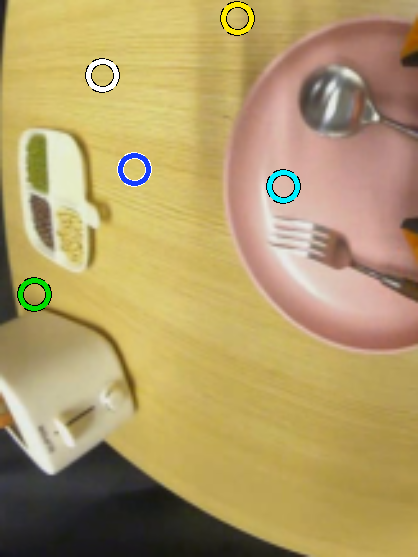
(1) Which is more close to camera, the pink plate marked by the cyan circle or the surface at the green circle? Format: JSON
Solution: {"estimate": "pink plate marked by the cyan circle"}
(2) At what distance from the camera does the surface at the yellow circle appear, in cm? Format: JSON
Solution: {"estimate_cm": 24.8}
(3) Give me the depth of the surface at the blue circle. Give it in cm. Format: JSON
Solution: {"estimate_cm": 37.0}
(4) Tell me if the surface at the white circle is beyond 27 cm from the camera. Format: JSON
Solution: {"estimate": true}
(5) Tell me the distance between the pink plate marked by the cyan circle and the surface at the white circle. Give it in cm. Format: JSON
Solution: {"estimate_cm": 24.8}
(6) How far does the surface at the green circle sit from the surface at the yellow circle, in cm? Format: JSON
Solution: {"estimate_cm": 56.3}
